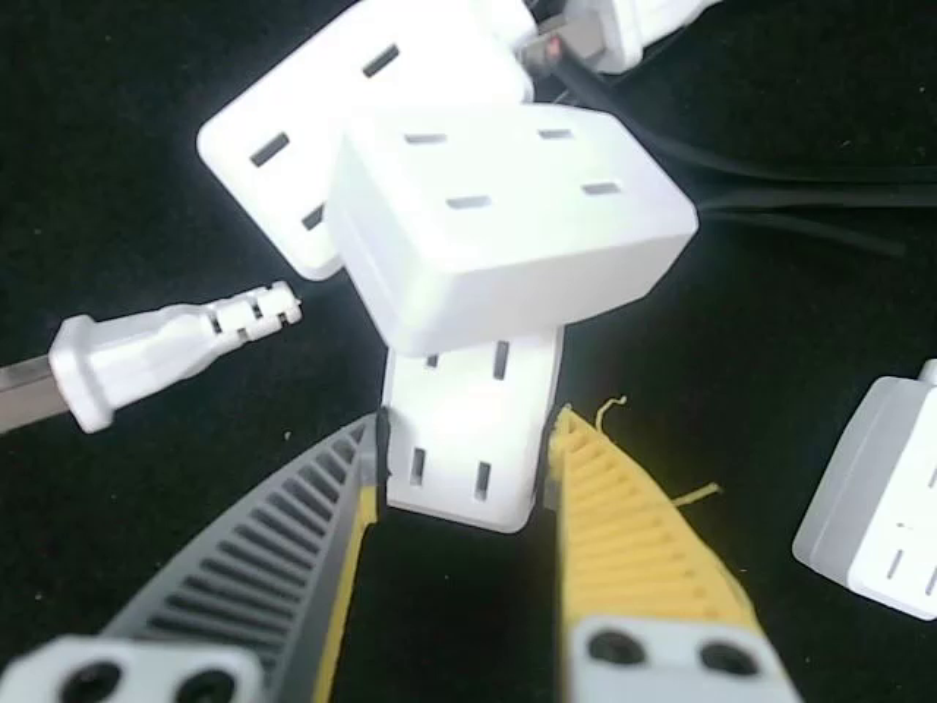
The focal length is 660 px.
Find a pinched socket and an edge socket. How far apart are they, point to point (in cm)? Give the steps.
Pinched socket: at (466, 456), depth ≈ 13.5 cm
Edge socket: at (879, 500), depth ≈ 15.2 cm
Difference in the image plane ≈ 9.5 cm
Depth difference = 15.2 - 13.5 = 1.7 cm
Total distance = √(difference in the image plane² + depth difference²) = √(9.5² + 1.7²) = 9.7 cm
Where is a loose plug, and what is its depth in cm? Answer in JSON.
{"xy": [163, 353], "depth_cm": 13.7}
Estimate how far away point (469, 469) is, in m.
0.135
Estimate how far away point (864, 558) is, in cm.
15.2
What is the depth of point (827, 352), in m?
0.166
